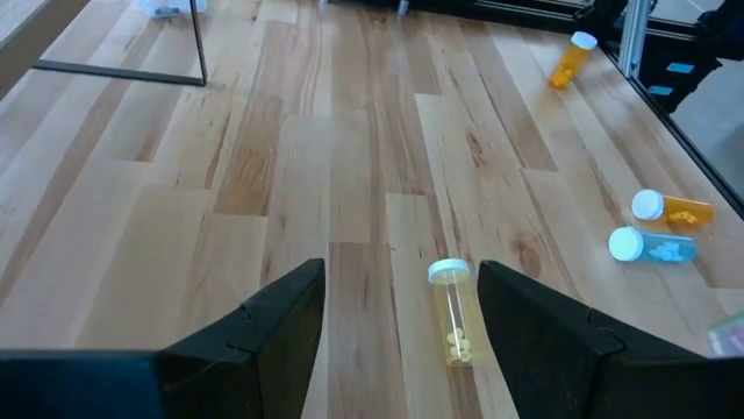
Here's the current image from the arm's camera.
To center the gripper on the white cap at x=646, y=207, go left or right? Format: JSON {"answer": "right"}
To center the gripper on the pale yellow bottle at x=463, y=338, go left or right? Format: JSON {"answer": "right"}
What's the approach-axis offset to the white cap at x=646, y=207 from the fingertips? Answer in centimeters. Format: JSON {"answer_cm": 21.4}
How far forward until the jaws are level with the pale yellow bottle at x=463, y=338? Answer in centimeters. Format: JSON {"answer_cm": 9.8}
